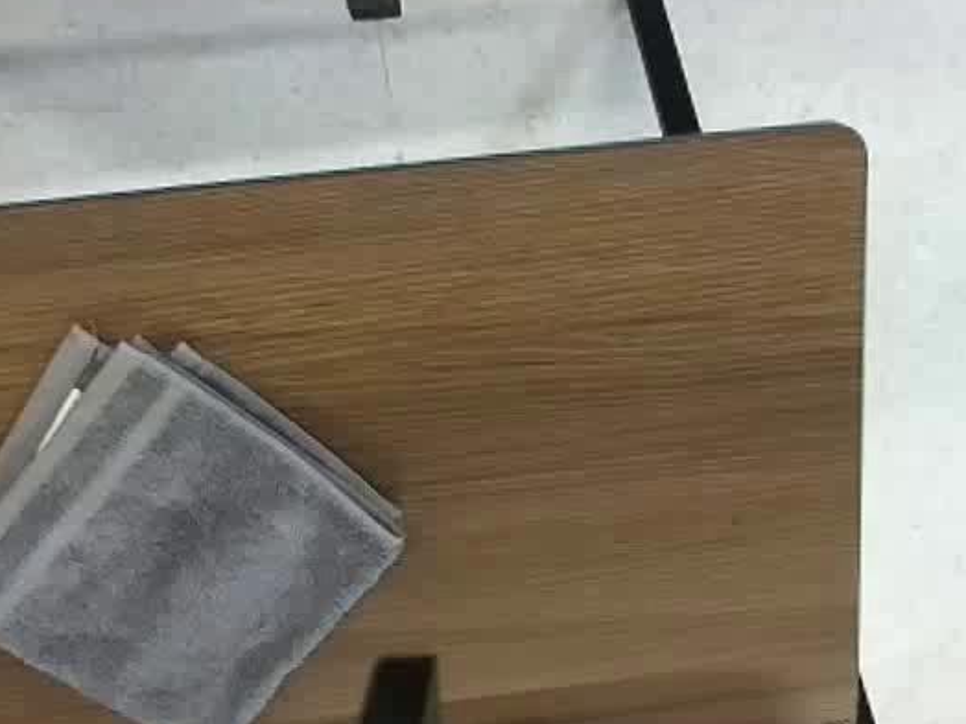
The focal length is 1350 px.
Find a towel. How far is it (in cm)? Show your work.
Pixel: (172, 546)
Edge pixels: (14, 429), (298, 670)
Span in pixels = √((298 − 14)² + (670 − 429)²) = 372 px
True span ≈ 17.9 cm
Distance = focal length × true span ÷ span in pixels = 1350 × 17.9 ÷ 372 = 65.0 cm
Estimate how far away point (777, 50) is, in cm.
124.3
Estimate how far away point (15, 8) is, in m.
1.149
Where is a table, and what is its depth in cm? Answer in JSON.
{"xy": [605, 297], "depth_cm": 65.0}
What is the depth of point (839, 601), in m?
0.736
